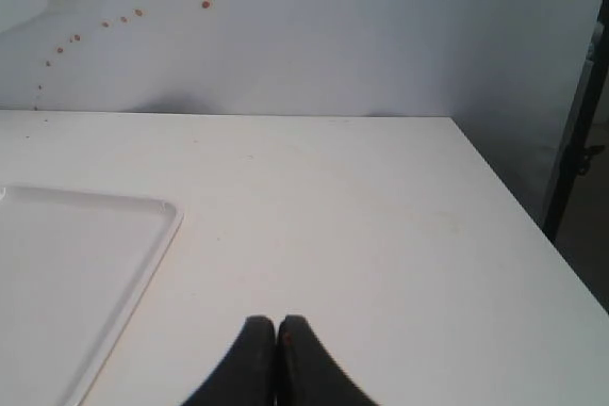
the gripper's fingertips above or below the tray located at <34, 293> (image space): below
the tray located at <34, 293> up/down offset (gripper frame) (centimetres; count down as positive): 11.2
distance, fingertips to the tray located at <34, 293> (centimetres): 34.0
